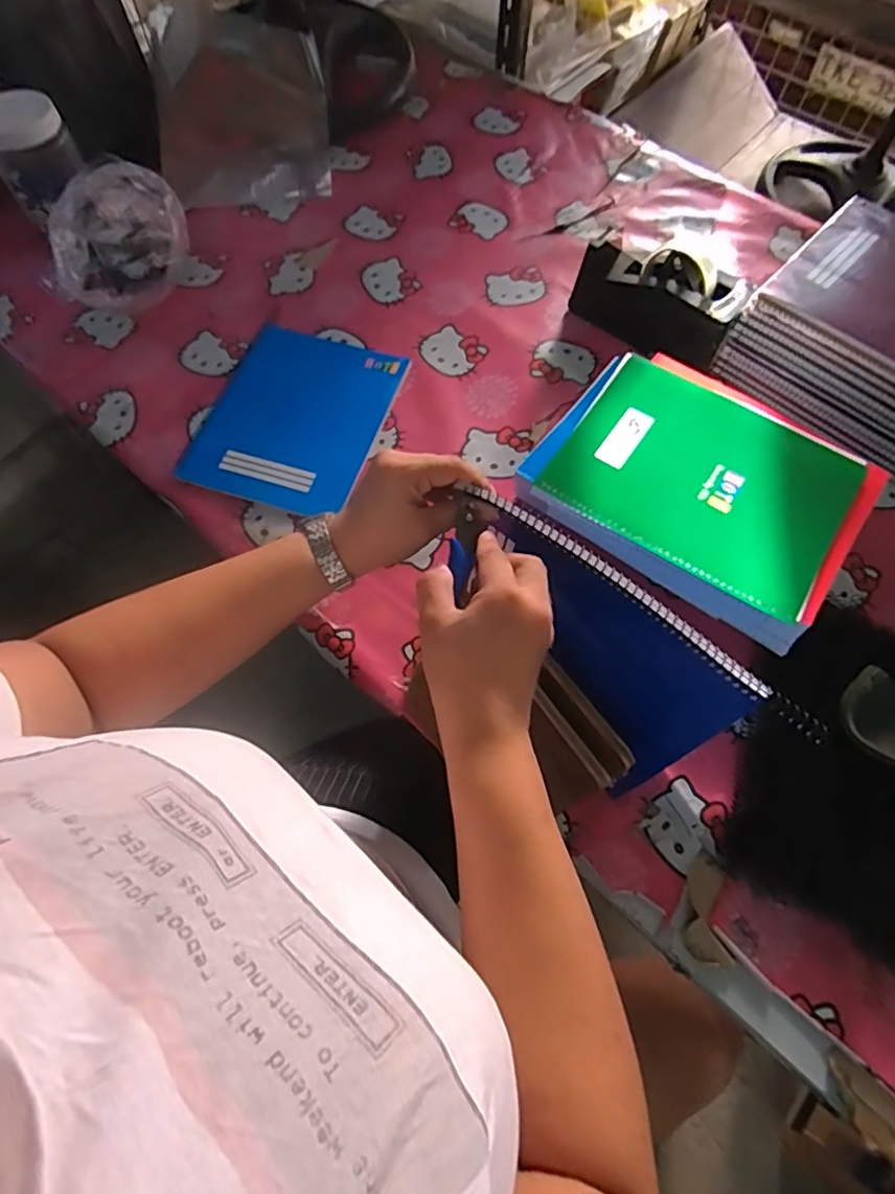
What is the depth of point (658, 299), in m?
0.669
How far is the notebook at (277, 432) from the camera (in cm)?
70.8
